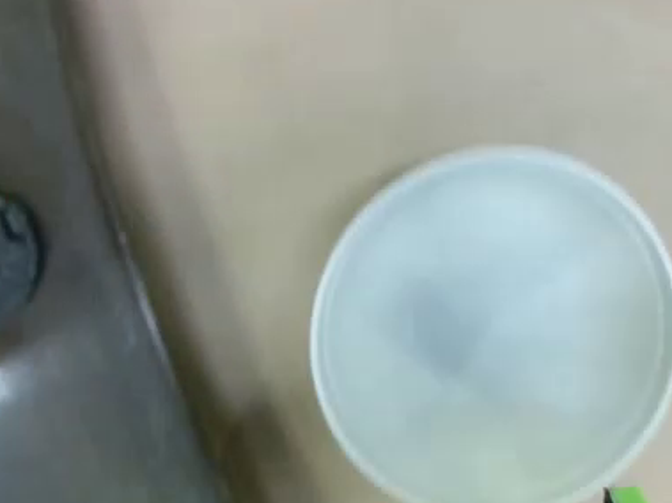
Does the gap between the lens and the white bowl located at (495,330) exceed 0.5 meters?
No.
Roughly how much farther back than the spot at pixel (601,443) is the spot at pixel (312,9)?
About 0.031 meters.
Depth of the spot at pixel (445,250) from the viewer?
About 0.227 meters.
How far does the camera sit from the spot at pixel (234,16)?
About 0.226 meters.
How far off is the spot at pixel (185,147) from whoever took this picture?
About 0.233 meters.
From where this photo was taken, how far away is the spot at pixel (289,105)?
About 0.227 meters.
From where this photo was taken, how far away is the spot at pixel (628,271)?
About 0.221 meters.
